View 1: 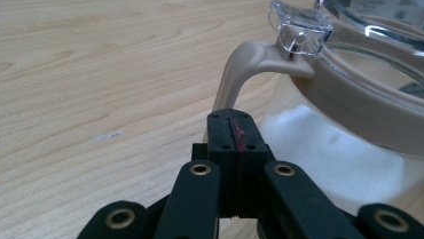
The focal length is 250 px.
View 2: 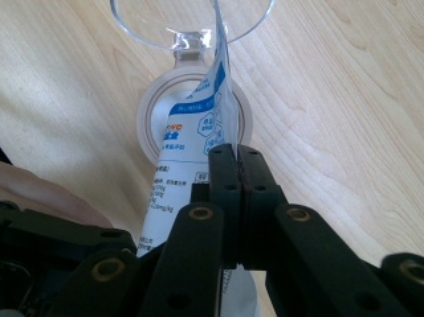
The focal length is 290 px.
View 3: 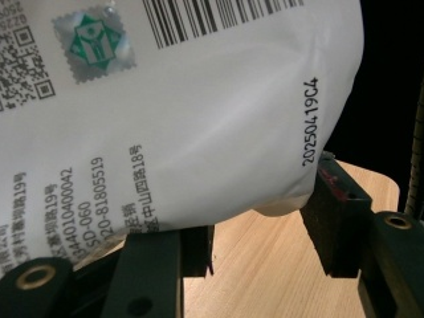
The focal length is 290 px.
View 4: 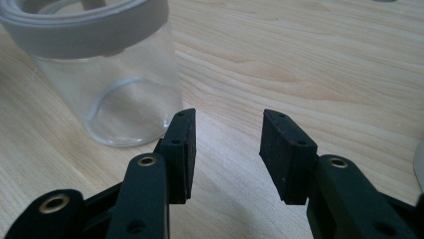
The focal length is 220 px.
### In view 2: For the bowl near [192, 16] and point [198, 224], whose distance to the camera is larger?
The bowl near [192, 16]

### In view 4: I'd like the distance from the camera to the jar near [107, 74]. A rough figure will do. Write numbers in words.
Eleven centimetres

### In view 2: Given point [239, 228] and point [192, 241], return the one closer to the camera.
Point [192, 241]

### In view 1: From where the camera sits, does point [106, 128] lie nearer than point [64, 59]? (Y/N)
Y

